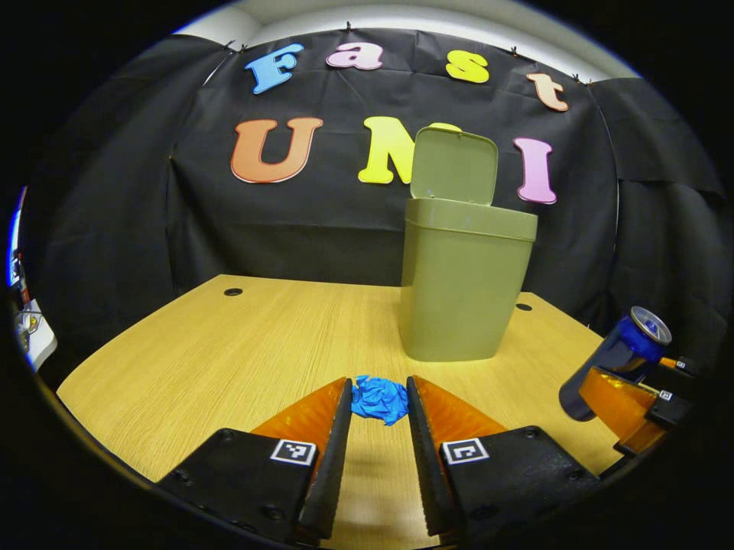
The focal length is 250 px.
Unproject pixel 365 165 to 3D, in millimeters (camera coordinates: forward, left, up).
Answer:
(683, 8, 383)

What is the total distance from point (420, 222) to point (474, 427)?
0.274 metres

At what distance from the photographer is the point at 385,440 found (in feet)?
0.678

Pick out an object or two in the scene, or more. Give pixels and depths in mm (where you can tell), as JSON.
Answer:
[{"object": "wooden table", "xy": [202, 359], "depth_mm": 299}, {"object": "olive green bin", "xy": [466, 283], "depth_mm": 311}, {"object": "can", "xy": [615, 355]}]

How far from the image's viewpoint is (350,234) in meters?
0.716

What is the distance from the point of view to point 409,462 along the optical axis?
0.573ft

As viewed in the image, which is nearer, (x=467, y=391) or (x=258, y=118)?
(x=467, y=391)

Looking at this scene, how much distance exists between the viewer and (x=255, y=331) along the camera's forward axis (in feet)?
1.342

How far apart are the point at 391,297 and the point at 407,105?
73.6 cm

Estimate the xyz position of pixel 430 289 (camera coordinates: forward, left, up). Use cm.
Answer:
(32.3, -8.6, -2.3)

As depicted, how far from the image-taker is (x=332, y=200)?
691mm

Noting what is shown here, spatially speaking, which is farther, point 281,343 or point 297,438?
point 281,343

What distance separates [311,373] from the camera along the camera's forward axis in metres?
0.316

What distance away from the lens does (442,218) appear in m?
0.283

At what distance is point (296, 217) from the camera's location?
68.8 cm

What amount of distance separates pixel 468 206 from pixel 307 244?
0.531 m

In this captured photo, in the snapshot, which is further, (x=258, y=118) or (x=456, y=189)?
(x=258, y=118)

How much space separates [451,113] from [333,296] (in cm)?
81.4
